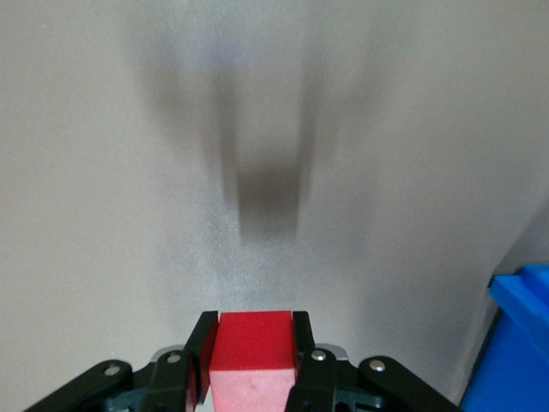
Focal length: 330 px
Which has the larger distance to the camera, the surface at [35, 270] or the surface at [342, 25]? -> the surface at [35, 270]
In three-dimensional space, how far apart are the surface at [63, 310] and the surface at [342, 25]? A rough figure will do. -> 0.25 m
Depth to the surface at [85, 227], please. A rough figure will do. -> 0.20 m
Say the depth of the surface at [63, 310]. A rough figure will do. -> 0.23 m
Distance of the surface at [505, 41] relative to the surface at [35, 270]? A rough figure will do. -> 0.31 m
